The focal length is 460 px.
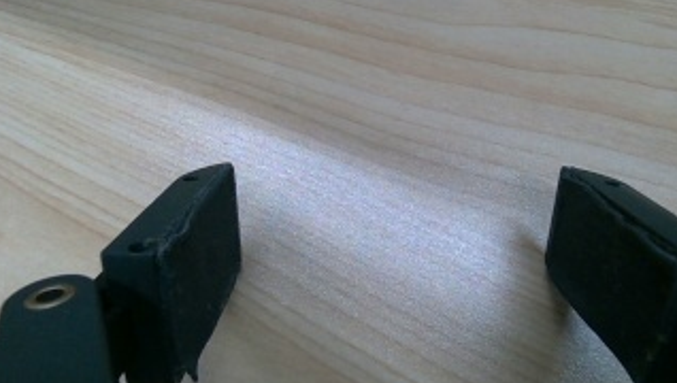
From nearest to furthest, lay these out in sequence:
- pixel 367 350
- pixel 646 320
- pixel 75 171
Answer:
pixel 646 320
pixel 367 350
pixel 75 171

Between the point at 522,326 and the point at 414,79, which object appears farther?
the point at 414,79

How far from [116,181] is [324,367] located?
0.068 meters

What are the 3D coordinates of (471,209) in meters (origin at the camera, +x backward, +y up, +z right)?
(-0.110, -0.004, 0.032)

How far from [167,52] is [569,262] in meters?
0.118

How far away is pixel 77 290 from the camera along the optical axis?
0.208 ft

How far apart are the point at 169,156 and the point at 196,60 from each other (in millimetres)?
32

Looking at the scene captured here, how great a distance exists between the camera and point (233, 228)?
92mm

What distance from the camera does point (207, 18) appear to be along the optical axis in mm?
141

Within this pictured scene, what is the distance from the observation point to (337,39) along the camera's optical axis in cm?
13.6

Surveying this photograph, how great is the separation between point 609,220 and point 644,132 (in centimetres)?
6.3

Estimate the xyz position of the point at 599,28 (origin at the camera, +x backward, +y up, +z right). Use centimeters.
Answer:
(-13.5, 4.9, 7.9)

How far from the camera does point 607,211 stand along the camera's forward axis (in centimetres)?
7.2

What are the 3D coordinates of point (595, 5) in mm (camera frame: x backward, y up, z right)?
(-140, 58, 81)

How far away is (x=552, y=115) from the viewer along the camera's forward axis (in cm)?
12.1

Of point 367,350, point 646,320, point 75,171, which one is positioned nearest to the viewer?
point 646,320

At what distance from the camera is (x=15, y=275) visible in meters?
0.106

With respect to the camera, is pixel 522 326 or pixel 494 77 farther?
pixel 494 77

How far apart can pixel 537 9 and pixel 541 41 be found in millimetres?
14

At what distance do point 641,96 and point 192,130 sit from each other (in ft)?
0.402

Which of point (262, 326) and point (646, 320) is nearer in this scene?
point (646, 320)

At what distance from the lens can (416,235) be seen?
10.7 centimetres

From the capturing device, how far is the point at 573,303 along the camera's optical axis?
0.294 feet
